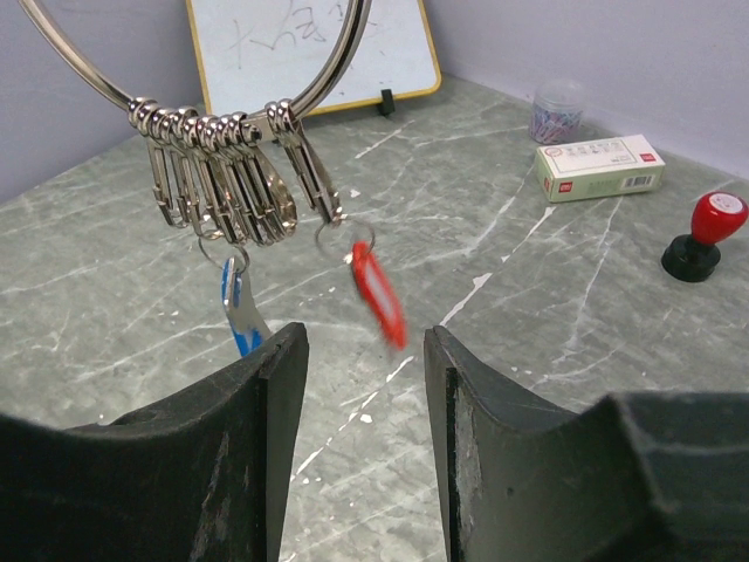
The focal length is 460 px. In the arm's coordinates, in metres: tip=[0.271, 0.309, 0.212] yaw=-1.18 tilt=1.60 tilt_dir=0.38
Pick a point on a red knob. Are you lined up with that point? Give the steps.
Red knob: pixel (721, 211)
Where the gripper would land if lowered vertically: (403, 505)
Gap right in the picture ≈ 0.256 m
Gap up in the picture ≈ 0.185 m
Picture right, in the arm's axes = (cos(yaw), sin(yaw)) = (cos(-1.18), sin(-1.18)) = (0.381, -0.925)
Picture up, in the arm's axes = (-sin(yaw), cos(yaw)) = (0.925, 0.381)
Move = gap right × picture right + gap up × picture up = 0.256 × (0.381, -0.925) + 0.185 × (0.925, 0.381) = (0.269, -0.166) m
Target = tip + move = (0.271, 0.309) + (0.269, -0.166) = (0.540, 0.143) m
Distance to move = √(0.269² + (-0.166)²) = 0.316 m
Lined up (within 0.02 m)? 0.316 ≥ 0.02, so no
